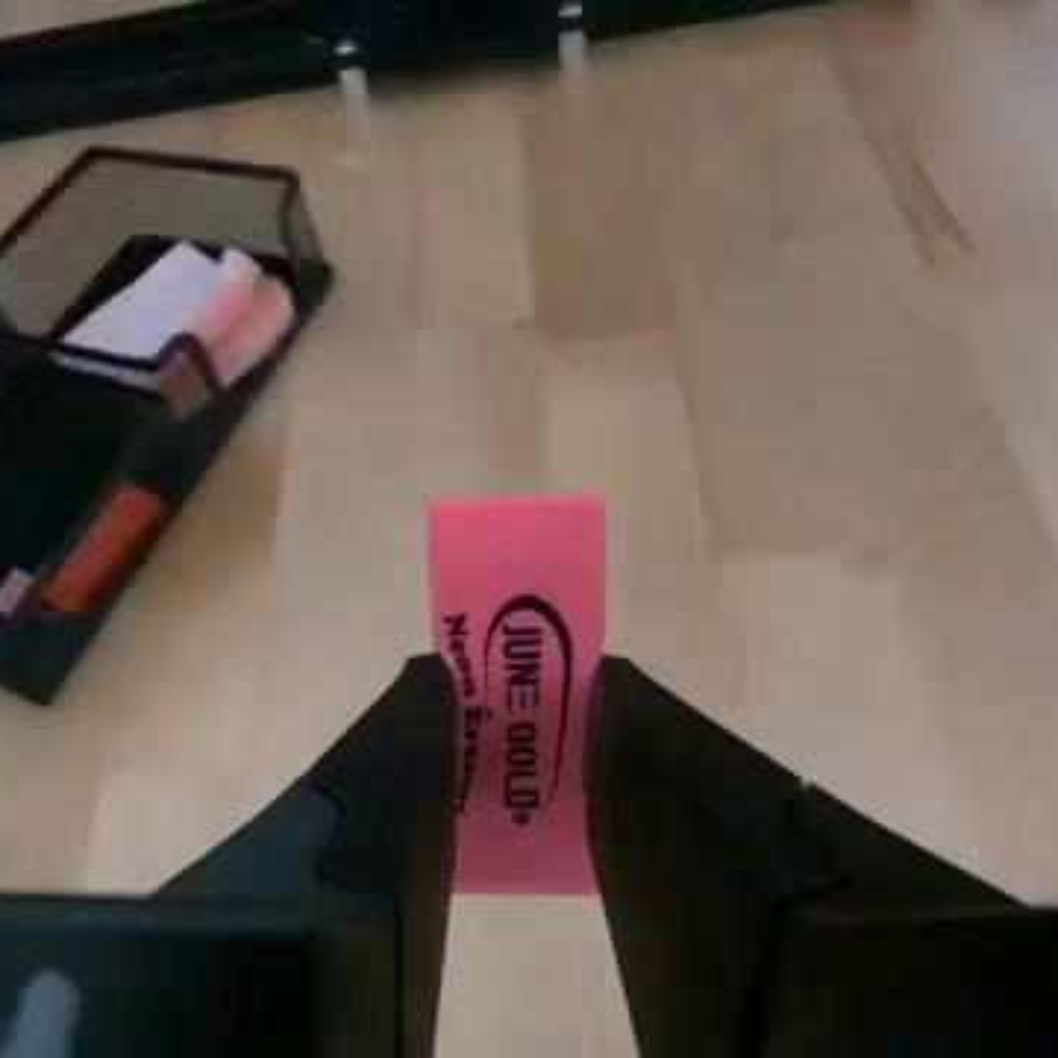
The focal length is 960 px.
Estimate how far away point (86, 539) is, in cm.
29.7
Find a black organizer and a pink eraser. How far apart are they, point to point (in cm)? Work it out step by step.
Black organizer: pixel (57, 454), depth ≈ 33.1 cm
Pink eraser: pixel (515, 548), depth ≈ 9.3 cm
Difference across the image ≈ 13.5 cm
Depth difference = 33.1 − 9.3 = 23.8 cm
Total distance = √(difference across the image² + depth difference²) = √(13.5² + 23.8²) = 27.4 cm
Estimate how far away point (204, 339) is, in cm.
33.4
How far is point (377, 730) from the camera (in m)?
0.085
